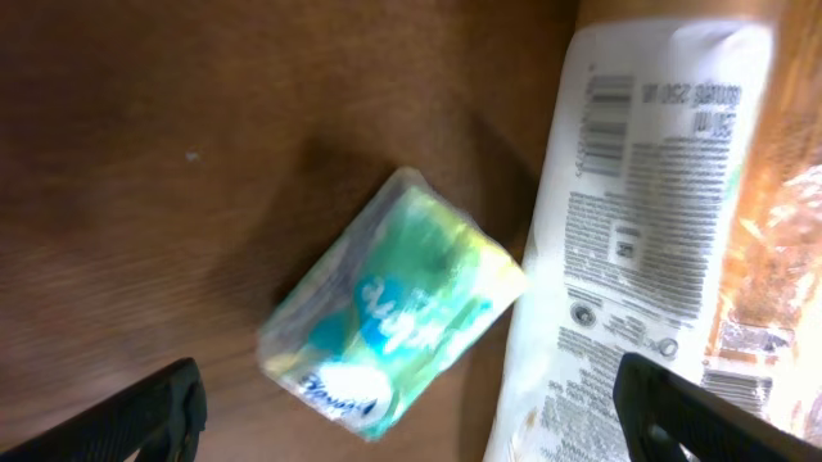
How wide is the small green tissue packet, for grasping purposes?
0.071 m
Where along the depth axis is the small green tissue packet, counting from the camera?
0.116 m
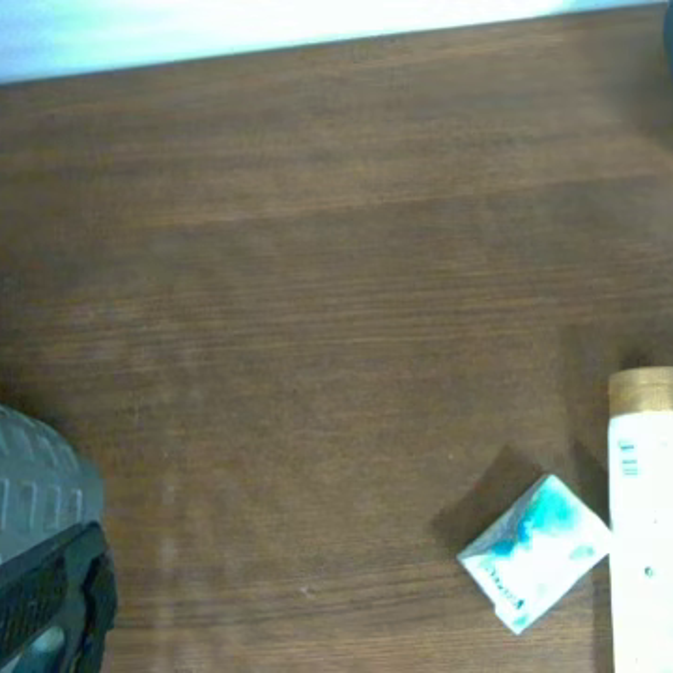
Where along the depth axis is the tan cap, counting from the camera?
0.353 m
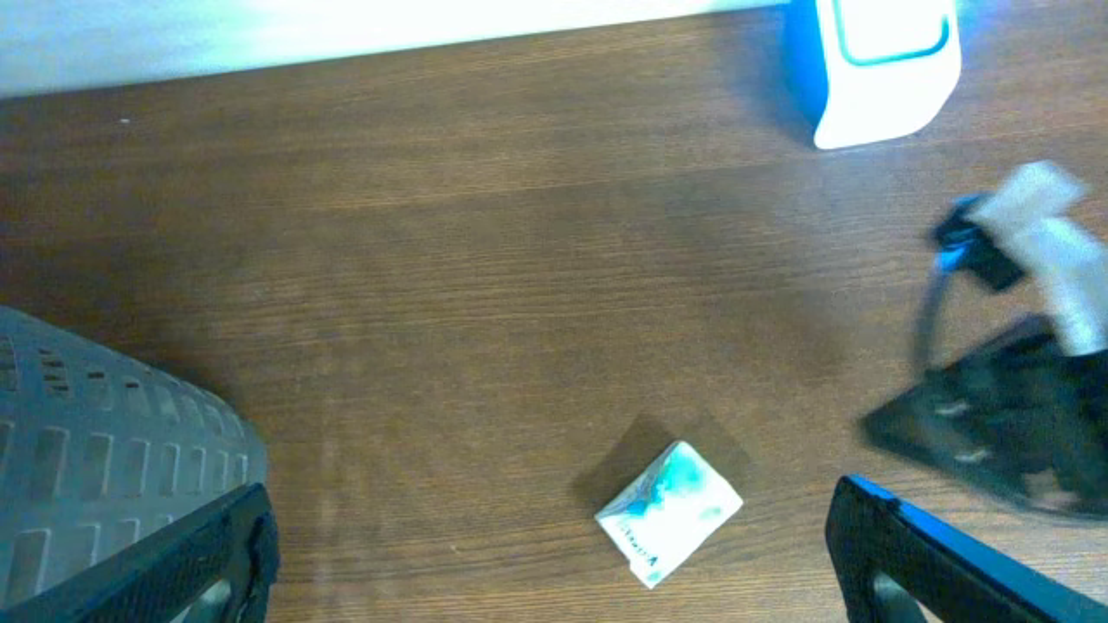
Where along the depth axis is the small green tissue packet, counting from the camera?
0.334 m
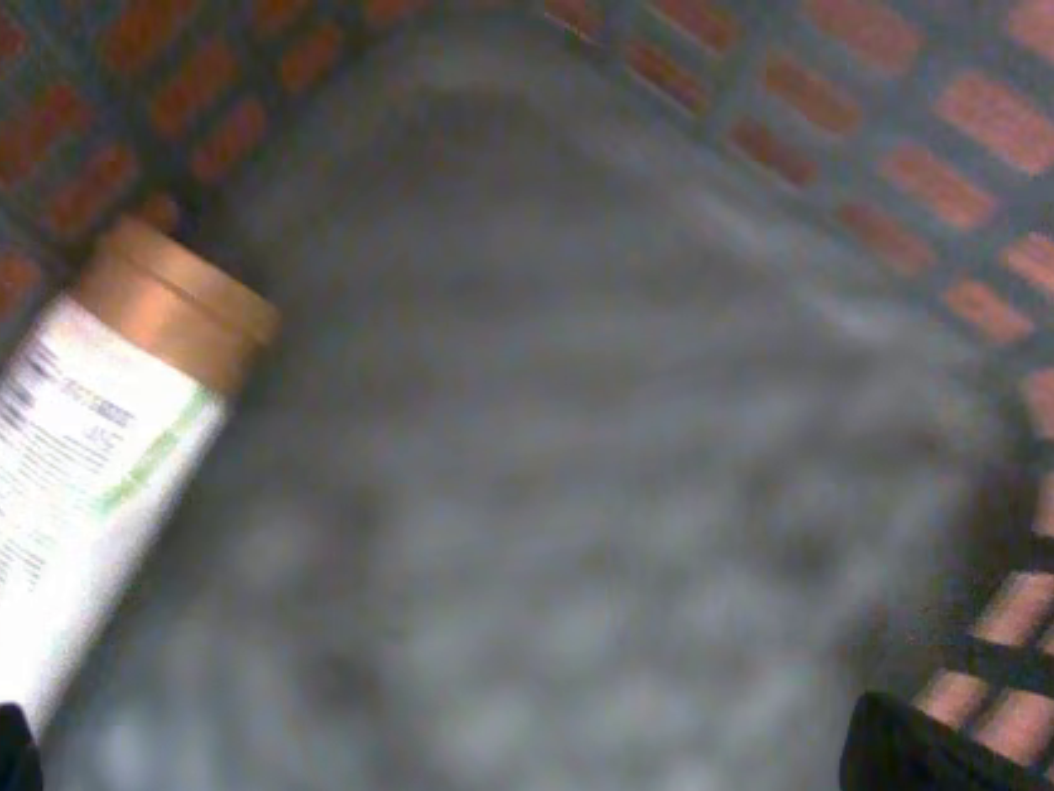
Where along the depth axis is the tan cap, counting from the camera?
0.211 m
